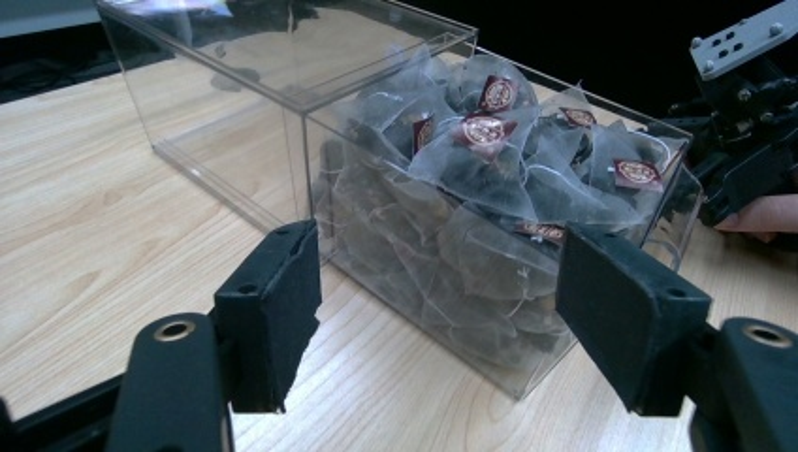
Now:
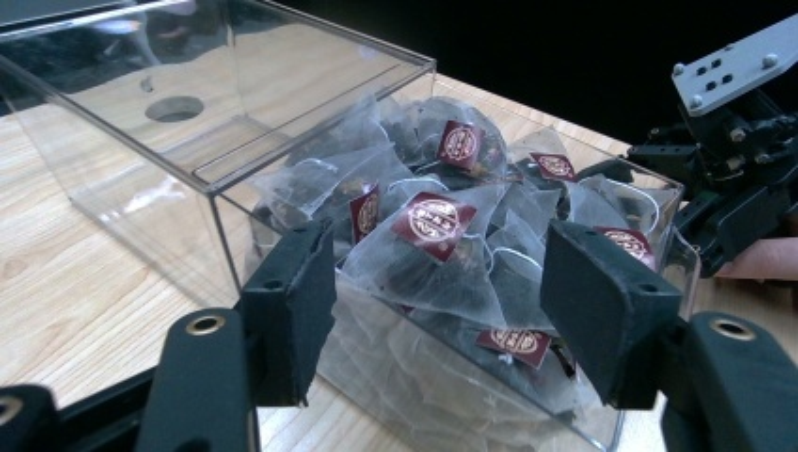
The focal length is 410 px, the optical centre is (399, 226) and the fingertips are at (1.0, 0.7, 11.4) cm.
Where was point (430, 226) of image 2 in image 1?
[480, 134]
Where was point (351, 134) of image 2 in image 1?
[406, 84]
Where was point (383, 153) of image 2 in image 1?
[437, 92]
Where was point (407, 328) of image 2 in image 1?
[459, 214]
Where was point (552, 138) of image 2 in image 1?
[577, 97]
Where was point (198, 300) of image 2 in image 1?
[264, 230]
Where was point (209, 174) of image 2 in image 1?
[301, 98]
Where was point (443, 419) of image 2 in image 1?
[479, 308]
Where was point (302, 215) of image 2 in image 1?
[373, 133]
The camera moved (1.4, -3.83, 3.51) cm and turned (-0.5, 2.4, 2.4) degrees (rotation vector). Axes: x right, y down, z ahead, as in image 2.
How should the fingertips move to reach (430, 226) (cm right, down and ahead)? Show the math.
Match in image 1: (480, 134)
Lens distortion: small
With the camera's turn undone = (480, 134) rotated by (0.5, -2.4, -2.4) degrees = (458, 128)
Parallax in y = 128 - 226 = -98 px
Pixels from centre = 128 - 226 = -98 px
Depth = (focal length * move down - pixels from centre * move ahead) / parallax = (410 * (-3.83) - (-98) * 3.51) / (-98) = (-1570.3 - (-343.98)) / (-98) = -1226.32 / (-98) = 12.5 cm
Right of the camera = (x - centre x) * depth / focal length = (430 - 399) * 12.5 / 410 = 0.9 cm
Down from the camera = (y - centre y) * depth / focal length = (226 - 226) * 12.5 / 410 = 0.0 cm
From the fingertips = (right, down, depth) - fingertips = (0.9, 0.0, 12.5) - (1.0, 0.7, 11.4) = (-0.1, -0.7, 1.1) cm
Would the fingertips close on that exact spot? maybe
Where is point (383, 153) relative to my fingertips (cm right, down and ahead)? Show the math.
Match in image 1: (437, 92)
Lens distortion: small
With the camera's turn undone = (437, 92) rotated by (0.5, -2.4, -2.4) degrees = (414, 87)
Parallax in y = 87 - 153 = -66 px
Pixels from centre = 87 - 226 = -139 px
Depth = (focal length * move down - pixels from centre * move ahead) / parallax = (410 * (-3.83) - (-139) * 3.51) / (-66) = (-1570.3 - (-487.89)) / (-66) = -1082.41 / (-66) = 16.4 cm
Right of the camera = (x - centre x) * depth / focal length = (383 - 399) * 16.4 / 410 = -0.6 cm
Down from the camera = (y - centre y) * depth / focal length = (153 - 226) * 16.4 / 410 = -2.9 cm
From the fingertips = (right, down, depth) - fingertips = (-0.6, -2.9, 16.4) - (1.0, 0.7, 11.4) = (-1.6, -3.6, 5.0) cm
Would the fingertips close on that exact spot? no
